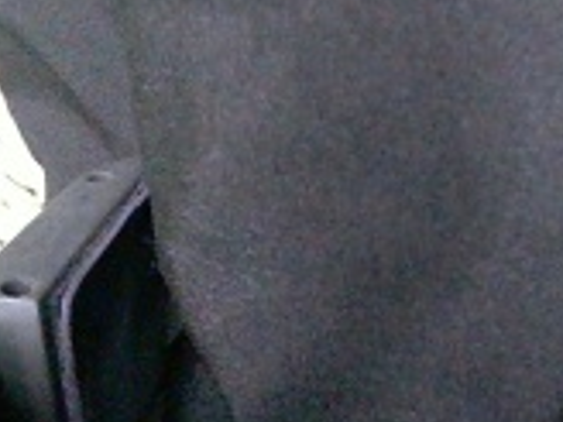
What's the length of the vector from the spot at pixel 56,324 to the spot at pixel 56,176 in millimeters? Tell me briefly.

approx 57 mm

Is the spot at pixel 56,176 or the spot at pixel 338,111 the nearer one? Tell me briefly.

Looks like the spot at pixel 338,111.

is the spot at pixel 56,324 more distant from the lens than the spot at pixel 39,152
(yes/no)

no

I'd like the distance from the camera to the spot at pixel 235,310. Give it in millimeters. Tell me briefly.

Its depth is about 90 mm.

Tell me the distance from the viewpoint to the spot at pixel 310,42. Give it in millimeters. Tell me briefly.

Somewhere near 86 mm.

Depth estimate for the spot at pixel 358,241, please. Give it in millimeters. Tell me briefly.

Looks like 88 mm.

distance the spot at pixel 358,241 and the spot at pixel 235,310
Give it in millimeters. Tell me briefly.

Straight line: 17 mm.

